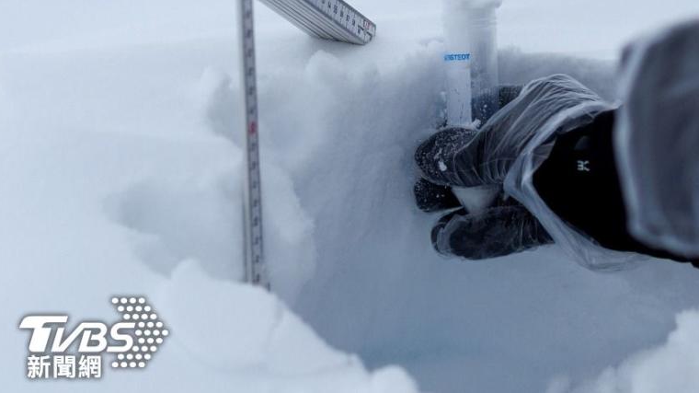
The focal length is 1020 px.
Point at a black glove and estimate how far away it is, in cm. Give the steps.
Pixel: (490, 169)
Opposite edges: (442, 252), (547, 77)
Apparent span = √((547 − 442)² + (252 − 77)²) = 204 px
Actual span ≈ 12.6 cm
Distance = focal length × actual span ÷ apparent span = 1020 × 12.6 ÷ 204 = 63.0 cm
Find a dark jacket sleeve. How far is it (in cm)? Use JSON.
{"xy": [594, 190], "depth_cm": 56.0}
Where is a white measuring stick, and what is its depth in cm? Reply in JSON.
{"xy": [250, 98], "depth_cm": 51.0}
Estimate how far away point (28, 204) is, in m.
0.509
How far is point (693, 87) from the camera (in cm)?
37.7
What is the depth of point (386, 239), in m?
0.650
